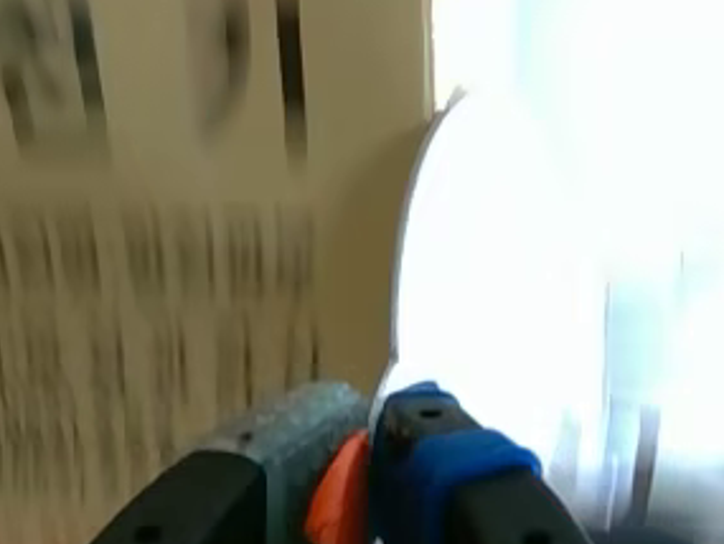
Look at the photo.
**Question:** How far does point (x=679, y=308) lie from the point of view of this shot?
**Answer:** 266.3 centimetres

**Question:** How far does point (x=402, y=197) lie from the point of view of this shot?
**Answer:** 13.6 centimetres

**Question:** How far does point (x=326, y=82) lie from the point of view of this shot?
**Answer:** 13.7 centimetres

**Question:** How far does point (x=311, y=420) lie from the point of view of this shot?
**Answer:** 11.2 centimetres

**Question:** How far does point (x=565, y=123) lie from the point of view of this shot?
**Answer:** 233.0 centimetres

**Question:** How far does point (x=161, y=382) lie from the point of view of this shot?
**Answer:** 15.4 centimetres

